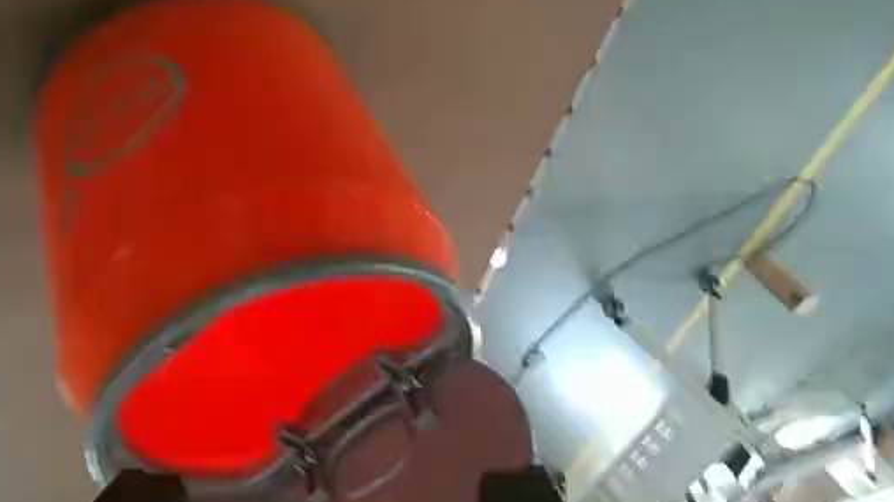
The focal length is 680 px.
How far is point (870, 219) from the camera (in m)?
2.589
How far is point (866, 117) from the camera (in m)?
2.092
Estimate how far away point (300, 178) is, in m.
0.244
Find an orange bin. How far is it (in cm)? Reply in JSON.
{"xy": [243, 242], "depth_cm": 22.7}
